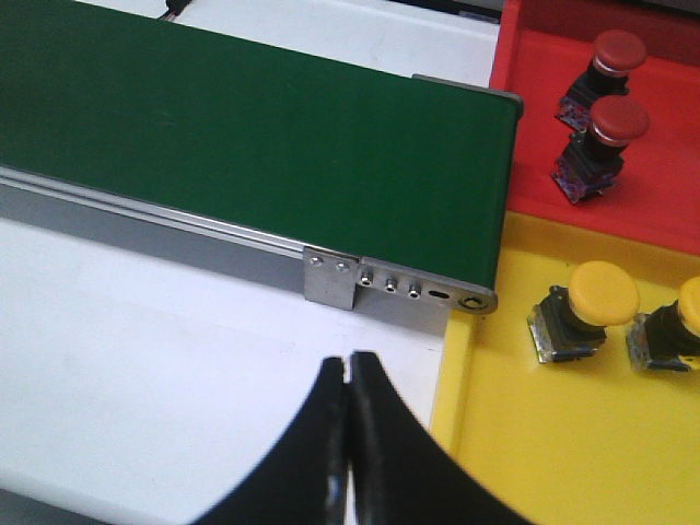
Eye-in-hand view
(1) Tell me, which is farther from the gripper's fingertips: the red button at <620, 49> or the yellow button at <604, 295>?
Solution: The red button.
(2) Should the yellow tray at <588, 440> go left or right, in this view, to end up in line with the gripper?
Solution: Left.
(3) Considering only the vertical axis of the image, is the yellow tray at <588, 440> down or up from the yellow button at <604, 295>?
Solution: Down.
